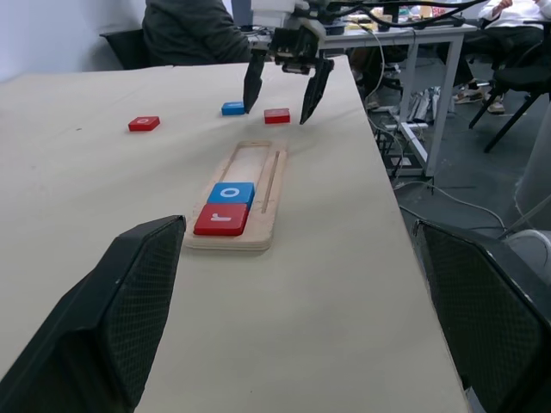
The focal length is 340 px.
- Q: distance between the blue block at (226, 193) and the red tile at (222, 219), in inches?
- 1.3 in
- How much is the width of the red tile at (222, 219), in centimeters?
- 3.1 cm
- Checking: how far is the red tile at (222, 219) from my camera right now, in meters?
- 0.211 m
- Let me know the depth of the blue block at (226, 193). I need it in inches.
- 9.4 in
